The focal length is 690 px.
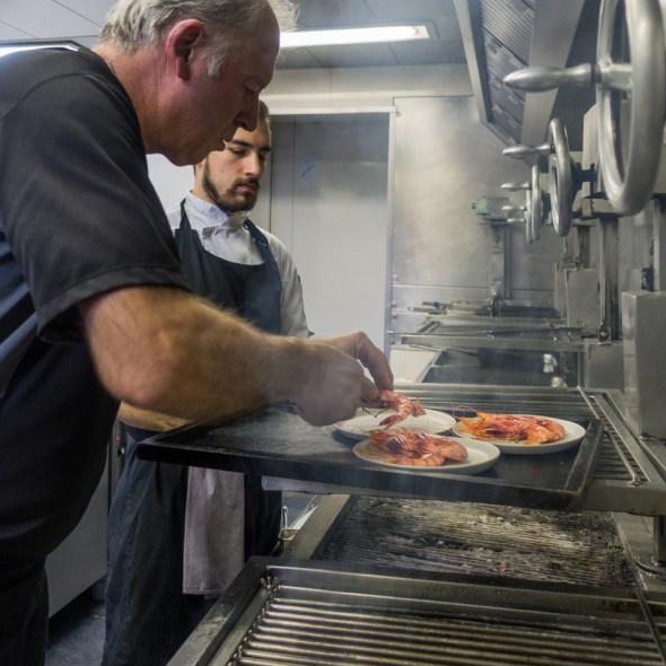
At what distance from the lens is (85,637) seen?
282 cm

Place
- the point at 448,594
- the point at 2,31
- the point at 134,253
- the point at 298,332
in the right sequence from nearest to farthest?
the point at 134,253, the point at 448,594, the point at 298,332, the point at 2,31

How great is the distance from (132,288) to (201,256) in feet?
4.82

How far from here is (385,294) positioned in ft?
18.0

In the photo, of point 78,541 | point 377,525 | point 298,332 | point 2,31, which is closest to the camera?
point 377,525

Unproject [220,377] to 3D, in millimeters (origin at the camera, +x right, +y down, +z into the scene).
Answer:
(-143, 57, 875)

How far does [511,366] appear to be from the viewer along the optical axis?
3.05 metres

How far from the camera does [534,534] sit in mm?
1399

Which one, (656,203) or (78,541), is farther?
(78,541)

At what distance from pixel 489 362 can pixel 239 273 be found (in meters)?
1.35

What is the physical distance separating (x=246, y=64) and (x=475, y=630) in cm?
90

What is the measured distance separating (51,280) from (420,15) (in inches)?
148

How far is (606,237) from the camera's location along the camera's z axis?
2.46 metres

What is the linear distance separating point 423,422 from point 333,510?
0.28 metres

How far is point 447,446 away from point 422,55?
14.4ft

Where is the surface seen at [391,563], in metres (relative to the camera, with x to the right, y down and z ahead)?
(0.10, 0.41, 1.23)

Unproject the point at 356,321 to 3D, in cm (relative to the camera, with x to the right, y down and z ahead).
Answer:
(20, -10, 590)

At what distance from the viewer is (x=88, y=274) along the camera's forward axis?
0.76 meters

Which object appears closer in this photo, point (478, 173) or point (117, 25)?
point (117, 25)

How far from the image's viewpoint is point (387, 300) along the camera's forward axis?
5.28 m

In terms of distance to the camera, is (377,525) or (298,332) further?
(298,332)

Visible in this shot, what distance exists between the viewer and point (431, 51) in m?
4.75

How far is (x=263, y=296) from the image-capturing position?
2.31 m
